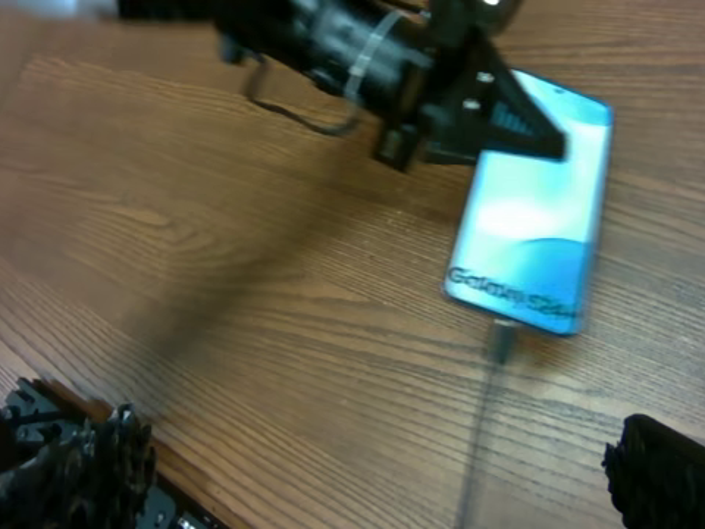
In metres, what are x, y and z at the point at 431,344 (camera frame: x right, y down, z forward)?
(0.060, 0.061, 0.360)

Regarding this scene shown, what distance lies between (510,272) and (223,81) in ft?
1.489

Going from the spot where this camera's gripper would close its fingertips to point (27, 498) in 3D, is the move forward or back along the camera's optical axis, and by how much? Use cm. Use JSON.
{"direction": "back", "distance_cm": 2.9}

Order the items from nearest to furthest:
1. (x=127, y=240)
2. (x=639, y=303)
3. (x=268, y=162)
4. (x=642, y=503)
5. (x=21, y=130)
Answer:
(x=642, y=503), (x=639, y=303), (x=268, y=162), (x=127, y=240), (x=21, y=130)

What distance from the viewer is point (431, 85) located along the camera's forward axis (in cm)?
25.6

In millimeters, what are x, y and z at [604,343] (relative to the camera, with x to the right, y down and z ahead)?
(171, 53, 310)

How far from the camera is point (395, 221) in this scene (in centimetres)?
41.0

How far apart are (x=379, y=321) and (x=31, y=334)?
41.7cm

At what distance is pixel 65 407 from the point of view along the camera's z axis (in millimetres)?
471

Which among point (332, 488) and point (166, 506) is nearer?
point (332, 488)

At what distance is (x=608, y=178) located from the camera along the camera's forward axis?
346mm

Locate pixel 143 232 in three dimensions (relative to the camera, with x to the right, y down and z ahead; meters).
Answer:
(-0.227, -0.035, 0.537)

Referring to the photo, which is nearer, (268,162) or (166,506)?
(166,506)

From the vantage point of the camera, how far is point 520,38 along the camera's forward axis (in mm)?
422

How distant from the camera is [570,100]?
0.931ft

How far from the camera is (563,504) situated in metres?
0.290

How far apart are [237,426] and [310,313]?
111 mm

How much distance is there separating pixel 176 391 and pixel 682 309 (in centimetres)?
41.3

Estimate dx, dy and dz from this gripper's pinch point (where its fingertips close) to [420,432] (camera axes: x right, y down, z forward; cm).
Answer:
(4.3, 8.7, 24.6)

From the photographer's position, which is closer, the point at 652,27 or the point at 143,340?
the point at 652,27

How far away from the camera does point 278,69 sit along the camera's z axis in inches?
21.21

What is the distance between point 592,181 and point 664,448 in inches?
8.64

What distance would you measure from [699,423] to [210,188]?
0.471m

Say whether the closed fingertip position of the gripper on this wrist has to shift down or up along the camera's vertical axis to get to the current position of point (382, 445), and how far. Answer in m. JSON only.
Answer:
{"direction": "down", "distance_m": 0.099}

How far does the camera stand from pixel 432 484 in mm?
326

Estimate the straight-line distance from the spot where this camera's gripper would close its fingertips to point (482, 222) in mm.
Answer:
190

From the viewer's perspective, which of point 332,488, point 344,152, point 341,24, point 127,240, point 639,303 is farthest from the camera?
point 127,240
